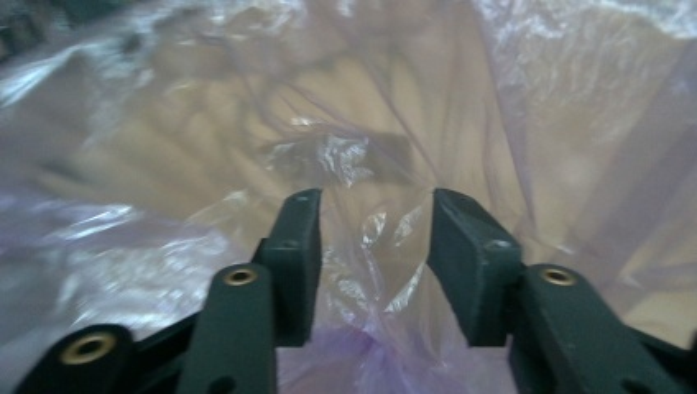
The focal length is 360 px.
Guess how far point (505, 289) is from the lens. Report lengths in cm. approximately 7.3 cm
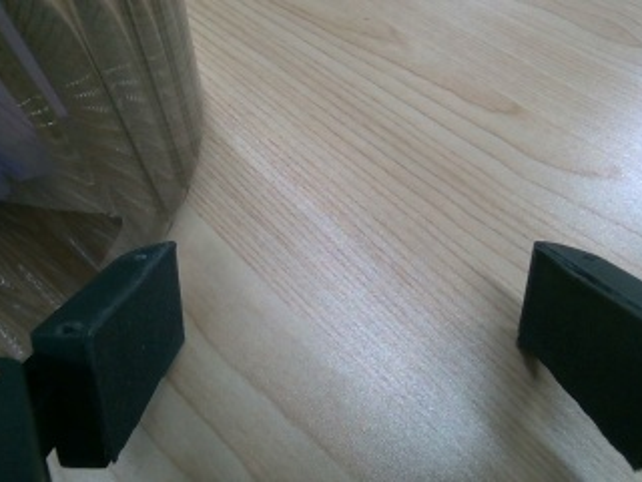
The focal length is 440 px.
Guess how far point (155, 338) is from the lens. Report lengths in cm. approximately 7.7 cm
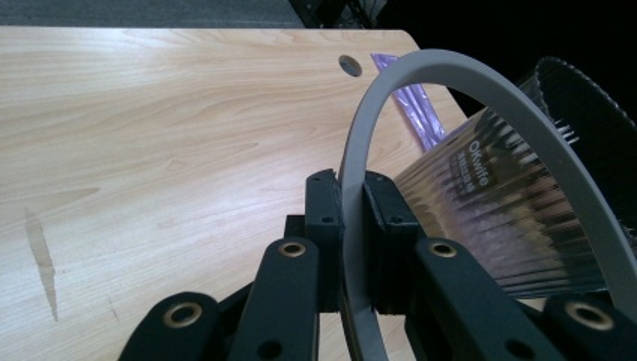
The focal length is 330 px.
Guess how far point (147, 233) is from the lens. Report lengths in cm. approximately 30.4 cm
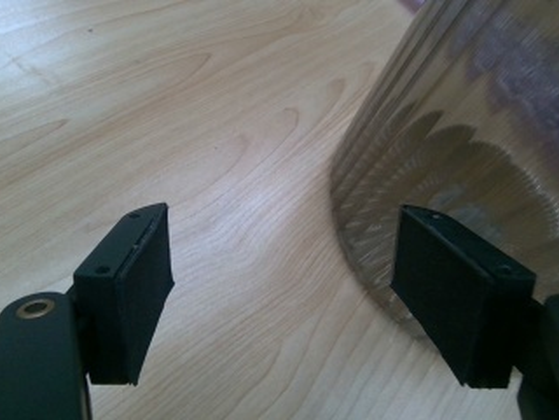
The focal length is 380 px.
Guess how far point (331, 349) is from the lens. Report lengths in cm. approximately 17.3 cm
